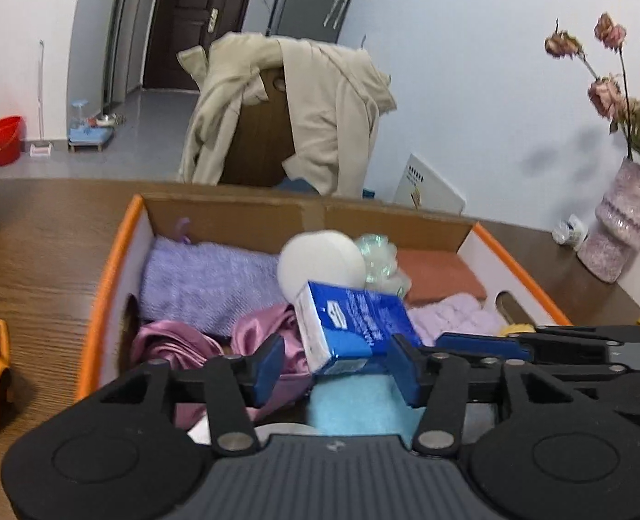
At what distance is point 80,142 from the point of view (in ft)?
6.20

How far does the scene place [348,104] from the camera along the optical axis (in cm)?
85.7

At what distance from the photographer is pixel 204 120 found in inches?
30.41

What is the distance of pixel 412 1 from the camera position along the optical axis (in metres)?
1.34

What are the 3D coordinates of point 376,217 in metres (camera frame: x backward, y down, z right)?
(-0.308, -0.039, 0.051)

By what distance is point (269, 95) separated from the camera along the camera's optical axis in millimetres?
828

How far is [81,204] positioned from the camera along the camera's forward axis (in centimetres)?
31.8

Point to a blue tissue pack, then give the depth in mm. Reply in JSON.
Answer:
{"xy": [354, 325], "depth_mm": 193}

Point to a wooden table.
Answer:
(39,248)

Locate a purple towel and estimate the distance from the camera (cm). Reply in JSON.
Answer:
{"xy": [209, 280], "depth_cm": 23.0}

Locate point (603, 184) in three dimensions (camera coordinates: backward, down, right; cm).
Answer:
(-58.0, -17.6, 65.6)

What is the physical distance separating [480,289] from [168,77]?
452.0cm

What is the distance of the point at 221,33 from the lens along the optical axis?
3426mm

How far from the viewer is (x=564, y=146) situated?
0.68m

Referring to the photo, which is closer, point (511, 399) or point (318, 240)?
point (511, 399)

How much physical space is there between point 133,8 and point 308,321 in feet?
13.13

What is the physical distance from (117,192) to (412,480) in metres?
0.42

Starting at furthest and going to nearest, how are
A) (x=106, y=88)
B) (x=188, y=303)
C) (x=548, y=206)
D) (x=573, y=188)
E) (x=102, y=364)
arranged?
(x=106, y=88) → (x=548, y=206) → (x=573, y=188) → (x=188, y=303) → (x=102, y=364)

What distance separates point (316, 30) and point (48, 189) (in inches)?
103.59

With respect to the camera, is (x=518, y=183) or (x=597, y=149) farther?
(x=518, y=183)

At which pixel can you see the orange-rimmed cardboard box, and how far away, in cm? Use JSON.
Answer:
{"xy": [112, 267], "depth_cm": 16.8}
